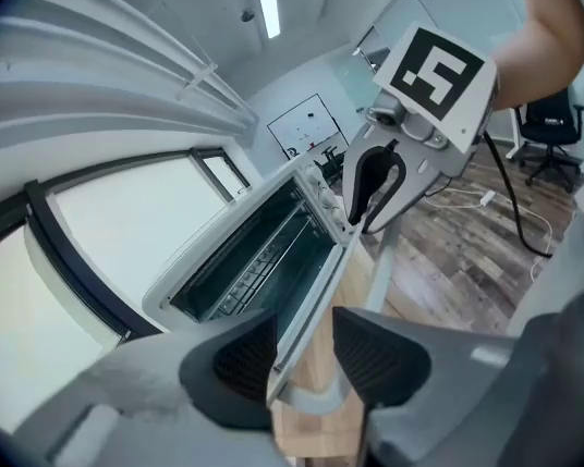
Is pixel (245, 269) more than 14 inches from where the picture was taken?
no

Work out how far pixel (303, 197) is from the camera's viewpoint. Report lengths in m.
0.364 metres

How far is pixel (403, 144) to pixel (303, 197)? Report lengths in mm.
257 millimetres

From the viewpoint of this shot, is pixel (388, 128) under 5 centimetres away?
no

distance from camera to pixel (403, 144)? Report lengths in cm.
11.8 centimetres

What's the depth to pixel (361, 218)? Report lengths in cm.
18.5 centimetres

